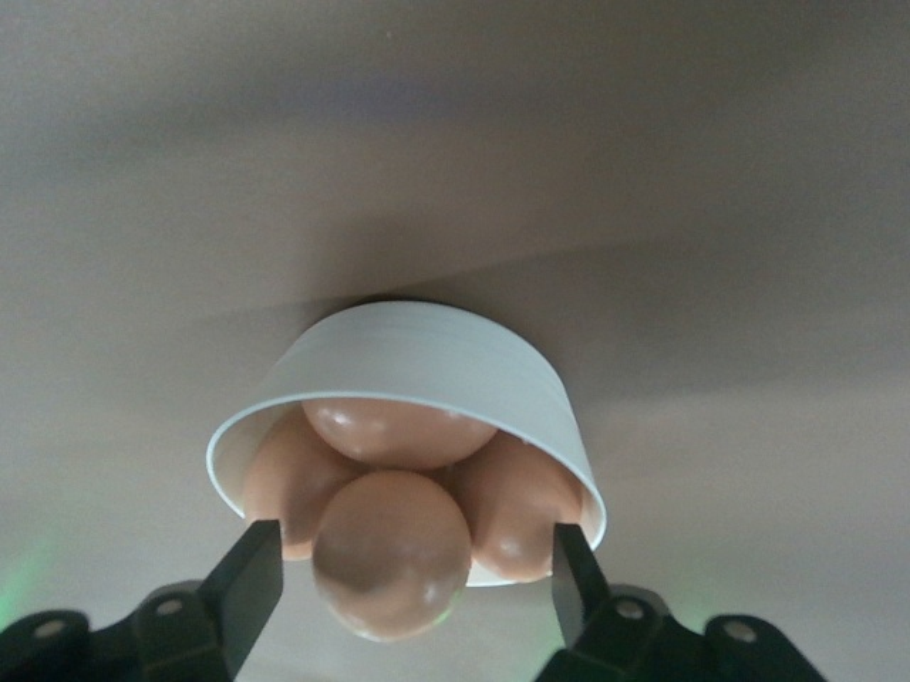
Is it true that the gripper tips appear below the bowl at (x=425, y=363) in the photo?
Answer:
yes
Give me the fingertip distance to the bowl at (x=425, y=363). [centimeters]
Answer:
~6.4 centimeters
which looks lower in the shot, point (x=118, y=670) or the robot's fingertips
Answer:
point (x=118, y=670)
